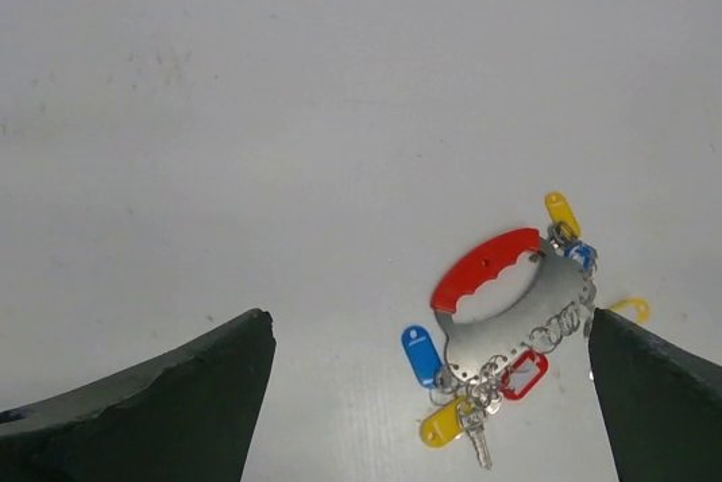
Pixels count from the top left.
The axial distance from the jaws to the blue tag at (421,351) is 4.6 inches.
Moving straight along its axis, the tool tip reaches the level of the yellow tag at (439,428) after 2.6 inches.
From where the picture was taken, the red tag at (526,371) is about 16.6 inches away.
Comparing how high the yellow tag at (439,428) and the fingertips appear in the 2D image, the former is lower.
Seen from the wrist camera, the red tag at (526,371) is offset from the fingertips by 2.9 inches to the right.
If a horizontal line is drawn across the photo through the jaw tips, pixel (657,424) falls below it.
